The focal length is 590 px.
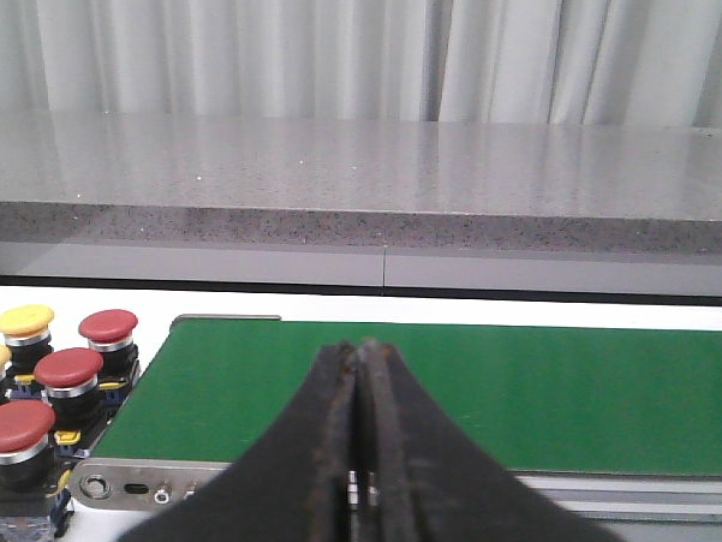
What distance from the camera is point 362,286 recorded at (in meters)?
0.64

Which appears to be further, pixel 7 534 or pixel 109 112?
pixel 109 112

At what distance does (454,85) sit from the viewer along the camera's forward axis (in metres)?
0.99

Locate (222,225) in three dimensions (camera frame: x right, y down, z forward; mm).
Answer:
(-141, -47, 599)

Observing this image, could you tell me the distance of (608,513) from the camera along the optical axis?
0.967ft

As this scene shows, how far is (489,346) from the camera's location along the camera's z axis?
0.40 meters

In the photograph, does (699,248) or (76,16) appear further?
(76,16)

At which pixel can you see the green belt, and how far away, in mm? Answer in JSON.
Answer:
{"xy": [451, 389], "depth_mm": 353}

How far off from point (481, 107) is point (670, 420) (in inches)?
31.32

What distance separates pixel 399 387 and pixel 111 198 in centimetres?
57.5

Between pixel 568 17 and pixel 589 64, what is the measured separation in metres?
0.08

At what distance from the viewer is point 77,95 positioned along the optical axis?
0.99m

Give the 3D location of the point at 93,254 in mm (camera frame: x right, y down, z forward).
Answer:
(-285, -18, 627)

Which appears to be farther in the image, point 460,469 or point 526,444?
point 526,444

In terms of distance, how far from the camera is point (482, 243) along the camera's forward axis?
0.60 metres

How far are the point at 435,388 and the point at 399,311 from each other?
24.1cm

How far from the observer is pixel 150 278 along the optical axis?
63.8 centimetres

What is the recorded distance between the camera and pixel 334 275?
63.3 centimetres

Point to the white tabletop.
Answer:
(7, 302)
